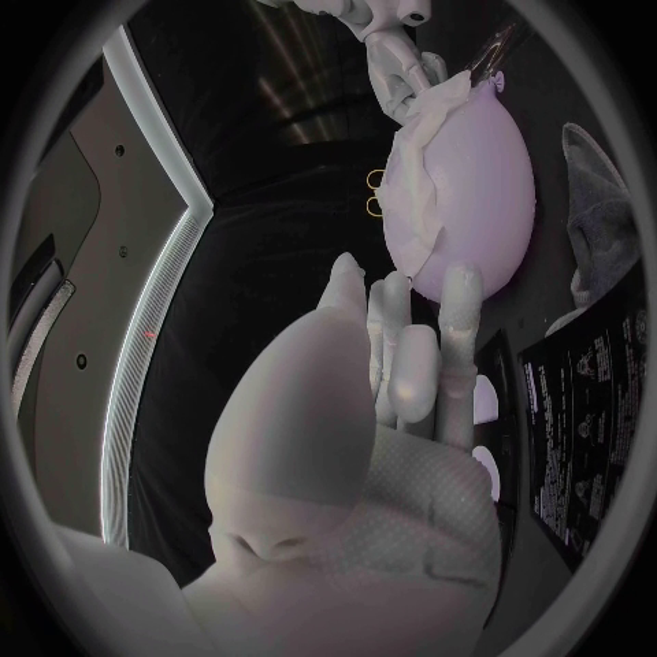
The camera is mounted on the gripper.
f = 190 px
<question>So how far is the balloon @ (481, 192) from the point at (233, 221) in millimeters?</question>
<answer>1316 mm.</answer>
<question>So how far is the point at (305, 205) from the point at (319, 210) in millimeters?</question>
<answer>95 mm.</answer>
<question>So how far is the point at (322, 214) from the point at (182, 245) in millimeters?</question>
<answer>969 mm.</answer>
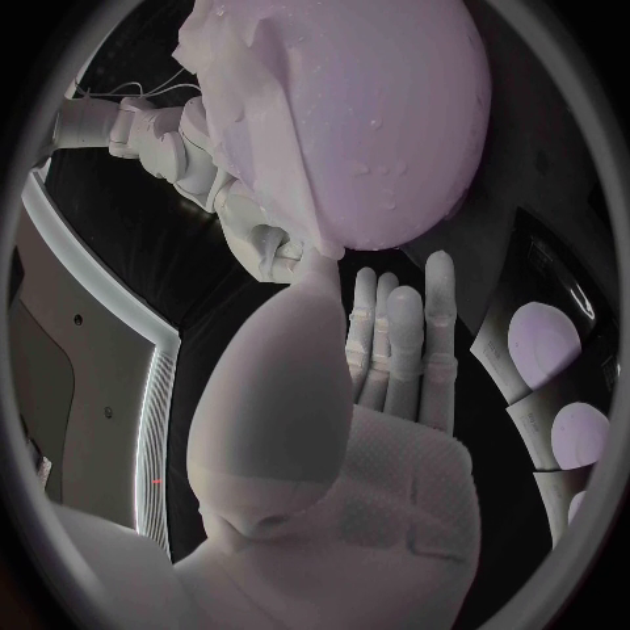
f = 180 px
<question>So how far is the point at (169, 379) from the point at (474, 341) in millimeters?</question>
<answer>1539 mm.</answer>
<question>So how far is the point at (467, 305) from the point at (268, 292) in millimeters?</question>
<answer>874 mm.</answer>
